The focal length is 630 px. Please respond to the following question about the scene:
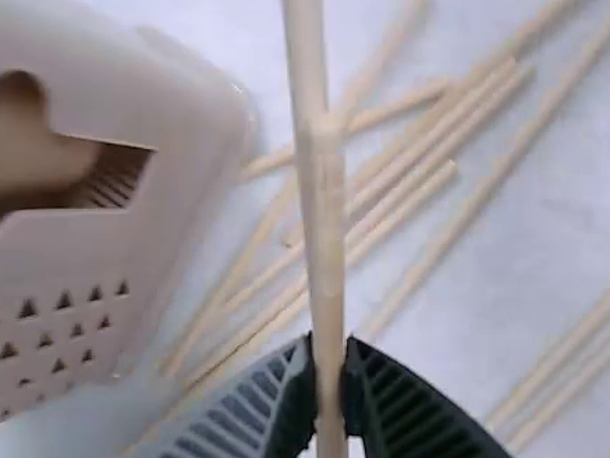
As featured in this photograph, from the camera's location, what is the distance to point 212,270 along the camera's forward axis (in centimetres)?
26.4

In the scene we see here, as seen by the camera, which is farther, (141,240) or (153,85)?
(141,240)

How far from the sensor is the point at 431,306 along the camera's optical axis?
24.1 centimetres

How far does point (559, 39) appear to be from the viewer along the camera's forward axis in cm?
21.8

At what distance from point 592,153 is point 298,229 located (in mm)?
114

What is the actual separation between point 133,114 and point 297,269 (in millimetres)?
94

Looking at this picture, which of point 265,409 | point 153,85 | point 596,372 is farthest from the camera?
point 596,372

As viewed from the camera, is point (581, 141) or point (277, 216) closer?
point (581, 141)

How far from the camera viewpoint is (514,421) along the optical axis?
237mm

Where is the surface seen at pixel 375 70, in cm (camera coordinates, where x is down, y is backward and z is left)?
(-5.9, -23.5, -2.6)

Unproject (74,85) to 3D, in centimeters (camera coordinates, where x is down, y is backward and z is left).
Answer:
(-3.5, -16.2, 5.6)

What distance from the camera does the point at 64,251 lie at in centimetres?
19.3

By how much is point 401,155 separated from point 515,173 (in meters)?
0.043

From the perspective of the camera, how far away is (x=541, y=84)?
221mm

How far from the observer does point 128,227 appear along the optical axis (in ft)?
0.715

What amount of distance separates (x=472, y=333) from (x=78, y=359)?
0.147 meters

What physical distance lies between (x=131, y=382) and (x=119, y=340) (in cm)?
2.9

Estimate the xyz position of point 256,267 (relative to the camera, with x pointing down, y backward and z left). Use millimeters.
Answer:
(16, -258, 19)

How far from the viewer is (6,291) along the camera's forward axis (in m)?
0.180

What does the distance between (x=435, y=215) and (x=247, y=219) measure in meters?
0.076

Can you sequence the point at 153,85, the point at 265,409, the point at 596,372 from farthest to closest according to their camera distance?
the point at 596,372 > the point at 153,85 > the point at 265,409

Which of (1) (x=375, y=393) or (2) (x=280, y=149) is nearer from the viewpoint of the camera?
(1) (x=375, y=393)

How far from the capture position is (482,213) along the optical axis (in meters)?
0.233
